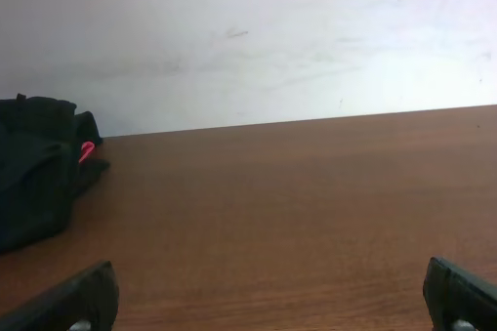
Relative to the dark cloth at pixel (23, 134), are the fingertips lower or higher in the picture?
Lower
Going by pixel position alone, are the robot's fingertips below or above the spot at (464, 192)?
Below
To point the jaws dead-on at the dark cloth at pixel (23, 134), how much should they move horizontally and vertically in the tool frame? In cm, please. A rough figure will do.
Left 32 centimeters / down 7 centimeters
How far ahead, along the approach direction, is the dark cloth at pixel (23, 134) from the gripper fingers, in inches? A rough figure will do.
12 inches
